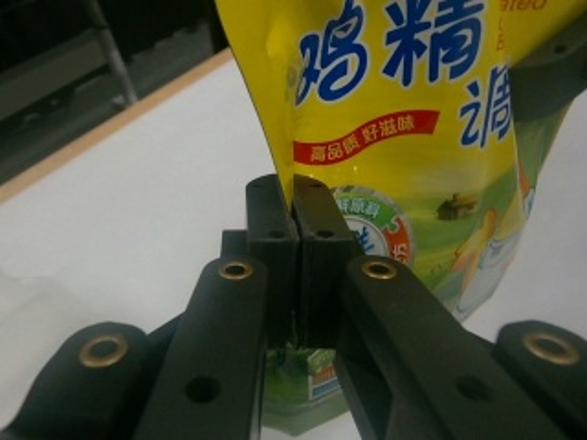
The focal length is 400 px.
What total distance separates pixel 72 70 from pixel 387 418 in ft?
6.334

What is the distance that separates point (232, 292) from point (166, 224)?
287 millimetres

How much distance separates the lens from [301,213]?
0.298ft

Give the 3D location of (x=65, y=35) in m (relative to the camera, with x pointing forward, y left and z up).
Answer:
(1.579, 0.964, 0.781)

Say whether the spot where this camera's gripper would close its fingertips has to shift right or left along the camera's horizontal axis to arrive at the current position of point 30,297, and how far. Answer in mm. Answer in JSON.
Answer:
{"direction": "left", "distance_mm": 168}

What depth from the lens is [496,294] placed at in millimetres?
267

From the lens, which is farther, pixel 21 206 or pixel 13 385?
pixel 21 206

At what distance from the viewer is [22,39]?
152.7 cm

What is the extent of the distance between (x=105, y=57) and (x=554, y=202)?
1834 mm

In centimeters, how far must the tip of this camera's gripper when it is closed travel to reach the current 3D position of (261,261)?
3.0

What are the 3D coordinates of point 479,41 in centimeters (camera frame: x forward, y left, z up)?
(10.0, -4.5, 4.3)

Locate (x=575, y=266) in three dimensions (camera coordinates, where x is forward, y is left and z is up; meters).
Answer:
(0.278, -0.184, -0.031)

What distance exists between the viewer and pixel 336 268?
0.278 feet

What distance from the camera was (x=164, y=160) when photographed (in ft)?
1.341

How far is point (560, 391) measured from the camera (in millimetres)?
54

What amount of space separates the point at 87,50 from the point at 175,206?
63.86 inches

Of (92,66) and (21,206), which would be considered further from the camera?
(92,66)

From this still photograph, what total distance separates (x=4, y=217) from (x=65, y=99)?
175.1 centimetres

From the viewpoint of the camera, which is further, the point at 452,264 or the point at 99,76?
the point at 99,76

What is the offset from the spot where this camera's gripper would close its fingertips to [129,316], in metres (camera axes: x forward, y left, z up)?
(0.160, 0.117, -0.062)

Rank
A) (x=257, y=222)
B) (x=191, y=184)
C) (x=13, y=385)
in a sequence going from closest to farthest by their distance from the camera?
1. (x=257, y=222)
2. (x=13, y=385)
3. (x=191, y=184)

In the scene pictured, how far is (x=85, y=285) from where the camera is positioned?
296mm

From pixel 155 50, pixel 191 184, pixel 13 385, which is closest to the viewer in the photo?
pixel 13 385

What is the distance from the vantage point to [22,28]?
1.509 m

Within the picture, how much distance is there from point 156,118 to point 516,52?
44.2cm

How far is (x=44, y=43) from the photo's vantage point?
1.576 meters

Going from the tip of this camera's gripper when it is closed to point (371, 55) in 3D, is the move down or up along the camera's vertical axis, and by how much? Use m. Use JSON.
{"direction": "up", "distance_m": 0.044}
